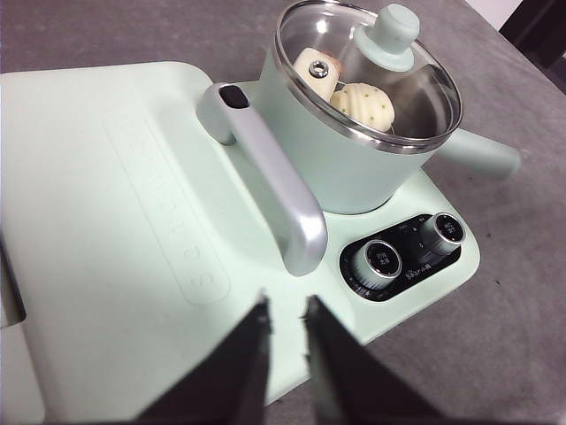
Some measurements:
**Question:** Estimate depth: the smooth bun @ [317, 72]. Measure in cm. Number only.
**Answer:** 31.6

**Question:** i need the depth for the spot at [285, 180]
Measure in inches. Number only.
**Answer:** 9.4

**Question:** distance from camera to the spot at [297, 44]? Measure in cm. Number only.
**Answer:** 32.8

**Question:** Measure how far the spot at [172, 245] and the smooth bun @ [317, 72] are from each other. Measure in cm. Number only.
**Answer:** 17.8

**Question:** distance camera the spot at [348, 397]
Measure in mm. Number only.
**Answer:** 72

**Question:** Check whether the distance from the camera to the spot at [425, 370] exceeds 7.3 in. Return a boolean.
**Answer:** True

